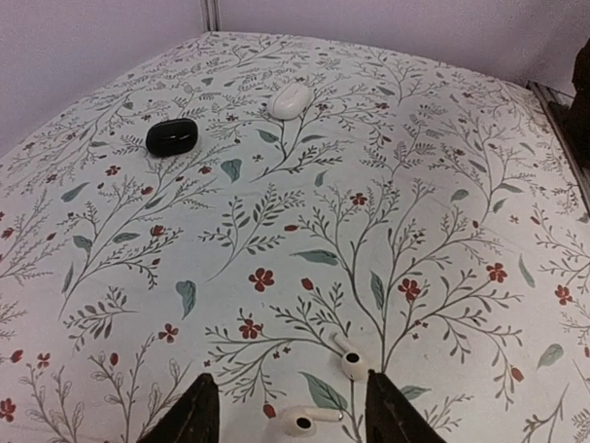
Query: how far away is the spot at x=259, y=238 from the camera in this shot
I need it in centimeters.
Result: 23.4 cm.
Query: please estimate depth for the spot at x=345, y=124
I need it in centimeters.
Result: It's 34.6 cm away.
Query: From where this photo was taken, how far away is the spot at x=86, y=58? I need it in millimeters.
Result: 441 mm from the camera.
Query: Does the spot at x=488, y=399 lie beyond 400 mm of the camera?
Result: nope
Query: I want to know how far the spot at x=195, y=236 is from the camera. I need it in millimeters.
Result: I'd say 235 mm.
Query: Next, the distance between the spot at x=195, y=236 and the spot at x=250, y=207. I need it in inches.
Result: Roughly 1.9 in.
